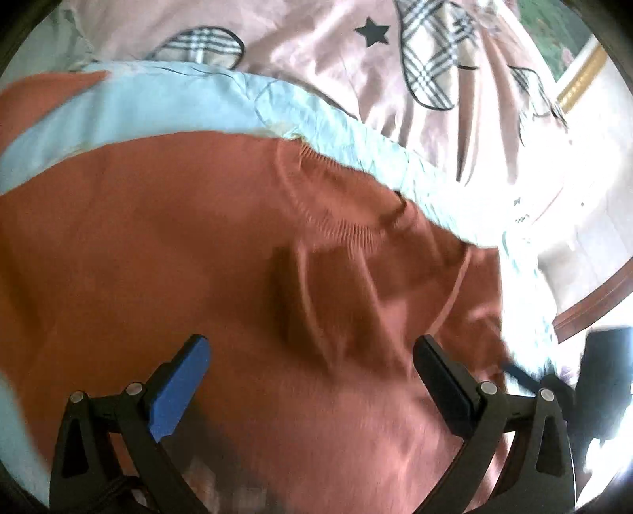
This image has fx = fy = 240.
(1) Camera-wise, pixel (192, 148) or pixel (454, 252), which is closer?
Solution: Pixel (192, 148)
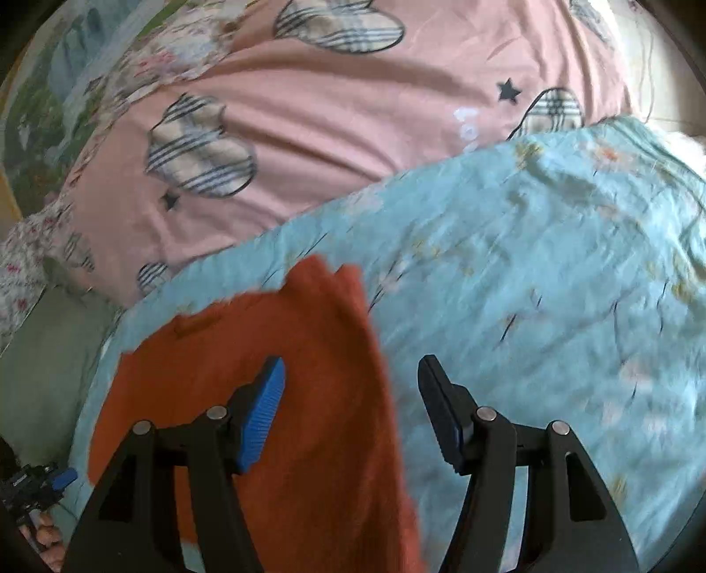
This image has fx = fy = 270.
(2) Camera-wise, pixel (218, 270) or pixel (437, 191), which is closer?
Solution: Pixel (437, 191)
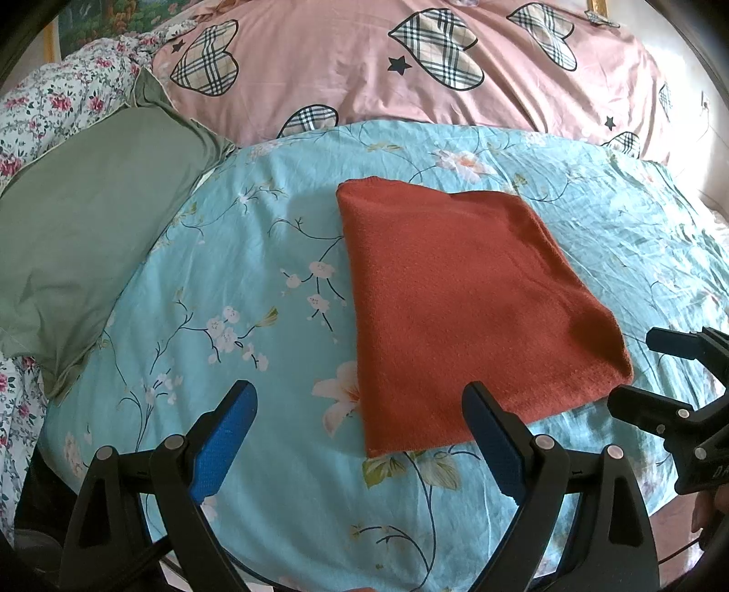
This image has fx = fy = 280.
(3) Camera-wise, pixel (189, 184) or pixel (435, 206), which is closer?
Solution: Pixel (435, 206)
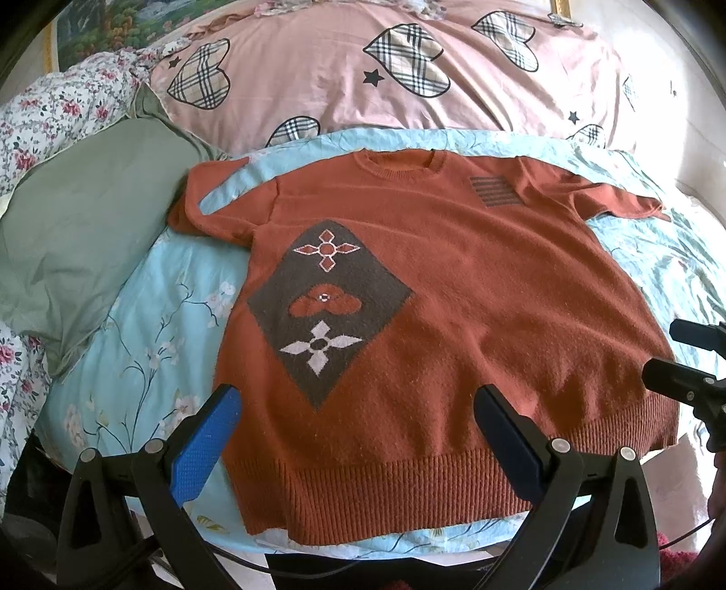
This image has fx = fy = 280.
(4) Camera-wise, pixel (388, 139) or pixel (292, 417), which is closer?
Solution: Pixel (292, 417)
